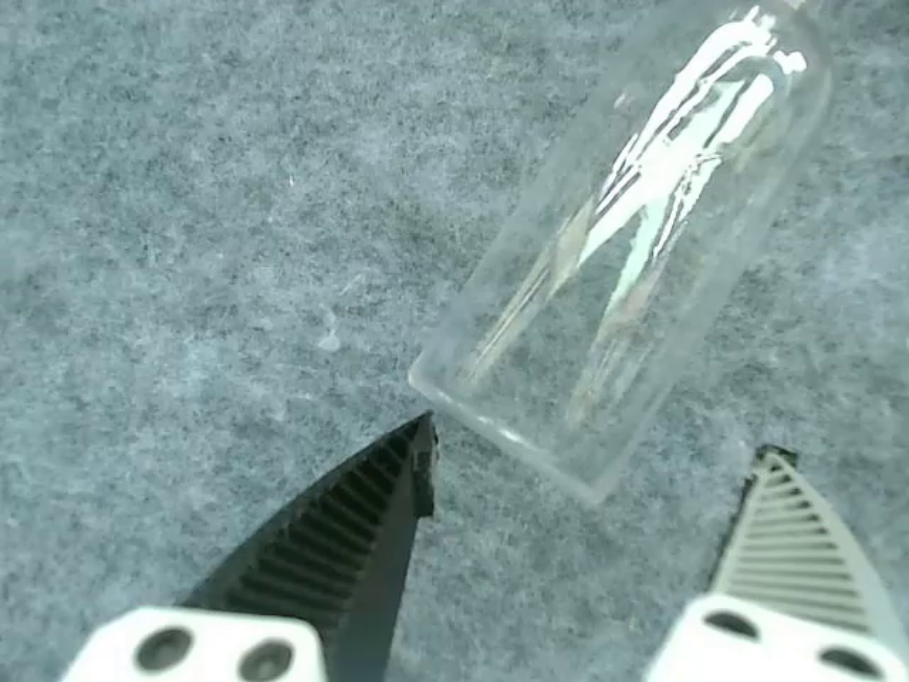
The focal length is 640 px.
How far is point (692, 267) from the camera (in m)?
0.139
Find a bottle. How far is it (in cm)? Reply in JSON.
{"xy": [625, 242], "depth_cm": 14.0}
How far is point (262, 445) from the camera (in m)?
0.139
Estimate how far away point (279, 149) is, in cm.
14.9
